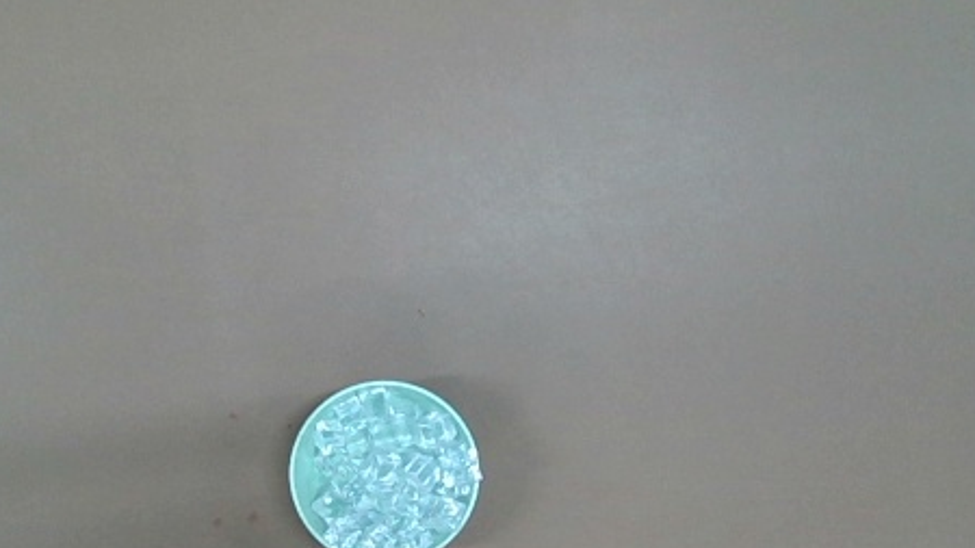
Give me the depth of the bowl. (in meters) Round it.
0.61m
Before I do anything, I need to know how wide the bowl is. (in meters) Round it.
0.14m
